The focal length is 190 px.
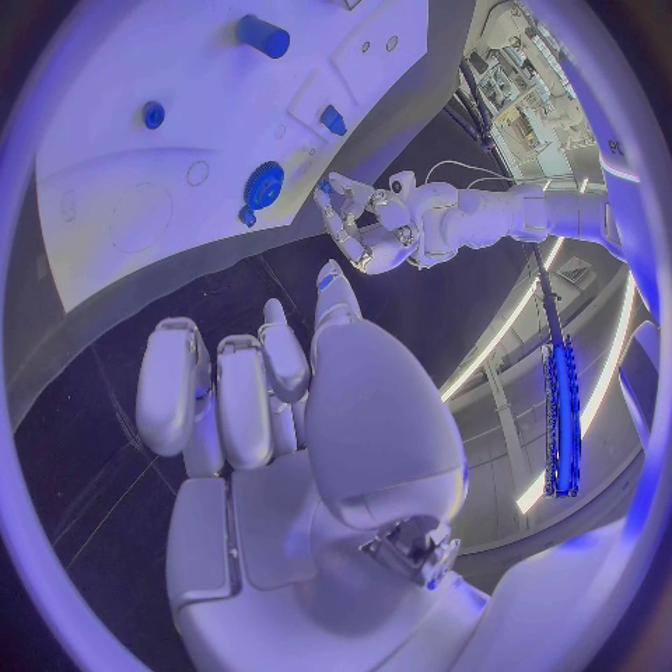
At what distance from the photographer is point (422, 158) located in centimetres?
51.6

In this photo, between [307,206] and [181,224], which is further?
[307,206]

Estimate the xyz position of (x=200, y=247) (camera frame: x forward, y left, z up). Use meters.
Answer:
(0.213, 0.176, 0.096)

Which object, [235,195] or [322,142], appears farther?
[322,142]

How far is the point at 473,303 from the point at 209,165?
3.674 ft

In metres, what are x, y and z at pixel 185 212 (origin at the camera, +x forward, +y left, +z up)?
(0.151, 0.155, 0.106)

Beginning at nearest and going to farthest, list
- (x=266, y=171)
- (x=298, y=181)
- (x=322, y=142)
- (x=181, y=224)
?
(x=181, y=224) → (x=266, y=171) → (x=322, y=142) → (x=298, y=181)

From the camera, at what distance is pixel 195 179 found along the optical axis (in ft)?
0.438

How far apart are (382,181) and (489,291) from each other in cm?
72.2

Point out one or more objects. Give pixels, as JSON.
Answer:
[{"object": "board", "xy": [114, 198]}]

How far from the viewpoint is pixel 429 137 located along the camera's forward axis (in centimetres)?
47.7

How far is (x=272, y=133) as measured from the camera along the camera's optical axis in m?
0.162

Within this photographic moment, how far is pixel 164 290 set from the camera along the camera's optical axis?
0.659 ft

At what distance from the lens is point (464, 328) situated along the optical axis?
2.917ft

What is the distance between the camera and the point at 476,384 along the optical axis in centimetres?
212.6

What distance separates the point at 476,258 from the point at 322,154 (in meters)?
0.877

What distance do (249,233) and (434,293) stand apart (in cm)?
87.8

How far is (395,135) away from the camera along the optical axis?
0.384 metres
